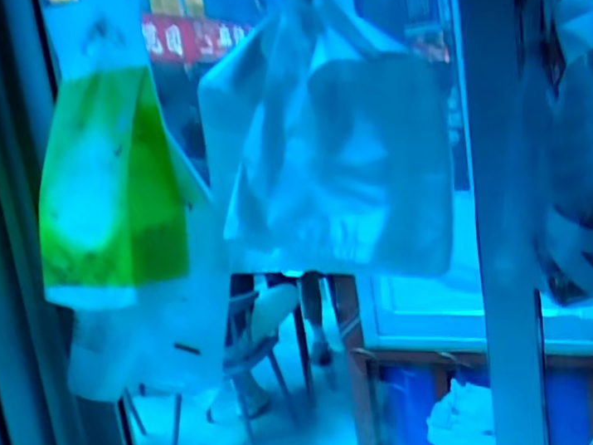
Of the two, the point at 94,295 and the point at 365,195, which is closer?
the point at 365,195

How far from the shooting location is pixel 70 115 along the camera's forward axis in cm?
68.2

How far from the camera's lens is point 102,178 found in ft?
2.06

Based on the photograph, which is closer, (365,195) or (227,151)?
(365,195)

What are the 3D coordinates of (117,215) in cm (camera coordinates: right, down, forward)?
(-17.2, -0.7, 62.0)

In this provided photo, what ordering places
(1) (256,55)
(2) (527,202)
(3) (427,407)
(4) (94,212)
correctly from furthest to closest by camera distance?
(3) (427,407), (4) (94,212), (1) (256,55), (2) (527,202)

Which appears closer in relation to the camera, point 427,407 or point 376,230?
point 376,230

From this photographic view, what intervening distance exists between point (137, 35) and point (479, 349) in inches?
46.97

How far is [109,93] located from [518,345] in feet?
1.52

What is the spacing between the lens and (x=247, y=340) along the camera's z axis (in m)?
2.70

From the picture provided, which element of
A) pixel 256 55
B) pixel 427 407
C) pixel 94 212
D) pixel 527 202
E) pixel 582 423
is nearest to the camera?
pixel 527 202

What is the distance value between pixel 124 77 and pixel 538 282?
44.8 cm

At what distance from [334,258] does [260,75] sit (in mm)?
180

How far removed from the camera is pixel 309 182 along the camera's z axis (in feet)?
1.85

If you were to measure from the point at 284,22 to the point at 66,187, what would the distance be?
27.9cm

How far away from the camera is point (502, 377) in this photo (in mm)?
584

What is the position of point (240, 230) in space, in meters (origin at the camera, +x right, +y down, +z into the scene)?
(-0.049, 0.007, 0.562)

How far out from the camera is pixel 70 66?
2.316 feet

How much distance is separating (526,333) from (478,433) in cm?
108.1

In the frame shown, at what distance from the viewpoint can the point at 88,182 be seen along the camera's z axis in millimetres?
637

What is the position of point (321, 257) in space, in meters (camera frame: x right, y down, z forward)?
(0.021, 0.030, 0.545)

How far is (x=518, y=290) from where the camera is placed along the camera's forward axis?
53.2 centimetres

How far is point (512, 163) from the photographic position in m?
0.50
